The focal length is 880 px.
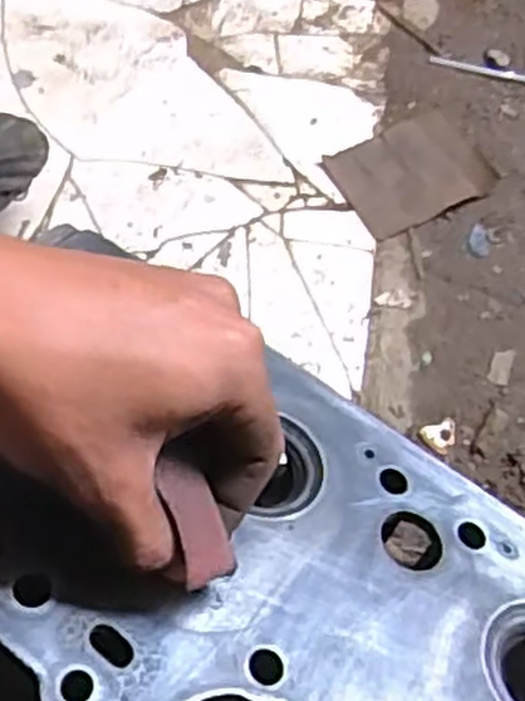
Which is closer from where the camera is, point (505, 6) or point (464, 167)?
point (464, 167)

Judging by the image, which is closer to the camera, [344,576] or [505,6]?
[344,576]

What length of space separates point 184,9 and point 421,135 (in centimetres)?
20.4

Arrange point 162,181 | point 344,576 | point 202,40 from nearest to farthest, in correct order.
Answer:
point 344,576 → point 162,181 → point 202,40

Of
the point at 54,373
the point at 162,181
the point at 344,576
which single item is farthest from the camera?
the point at 162,181

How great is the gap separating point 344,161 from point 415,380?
16.2 centimetres

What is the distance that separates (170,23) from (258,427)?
432 millimetres

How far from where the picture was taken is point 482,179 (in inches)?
22.69

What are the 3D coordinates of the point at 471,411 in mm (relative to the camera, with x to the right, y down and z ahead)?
(119, 33, 508)

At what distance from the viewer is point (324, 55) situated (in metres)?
0.631

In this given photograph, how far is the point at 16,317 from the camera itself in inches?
9.81

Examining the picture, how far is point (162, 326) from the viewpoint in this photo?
0.880 ft

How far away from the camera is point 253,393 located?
0.283 meters

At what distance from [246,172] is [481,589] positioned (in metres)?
0.322

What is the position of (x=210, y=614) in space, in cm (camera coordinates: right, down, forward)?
(-1.8, 9.0, 31.5)

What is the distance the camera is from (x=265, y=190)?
571 millimetres

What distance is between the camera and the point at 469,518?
0.366 m

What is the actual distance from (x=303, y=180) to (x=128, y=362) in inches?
13.54

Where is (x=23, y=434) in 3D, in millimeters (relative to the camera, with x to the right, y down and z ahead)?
(-70, 24, 260)

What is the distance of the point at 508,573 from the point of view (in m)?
0.353

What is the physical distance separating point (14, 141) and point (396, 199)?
0.794 feet

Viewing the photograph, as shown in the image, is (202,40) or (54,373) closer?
(54,373)

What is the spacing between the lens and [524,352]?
52.8 cm
